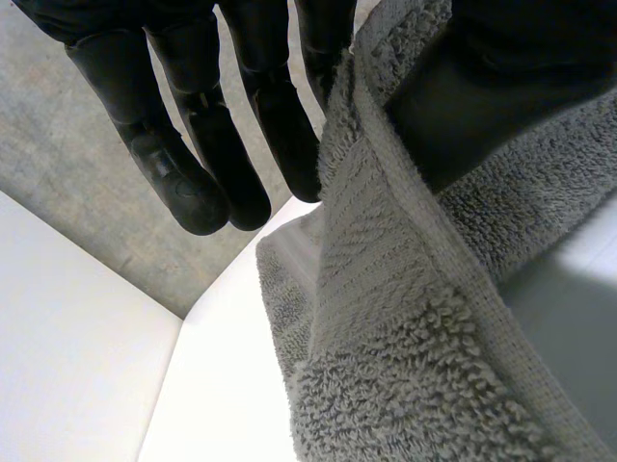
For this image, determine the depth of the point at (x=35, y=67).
Roughly 552 mm
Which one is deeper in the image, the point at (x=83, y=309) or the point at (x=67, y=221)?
The point at (x=67, y=221)
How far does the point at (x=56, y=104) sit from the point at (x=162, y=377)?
Roughly 437 mm
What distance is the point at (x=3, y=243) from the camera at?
Roughly 497 mm
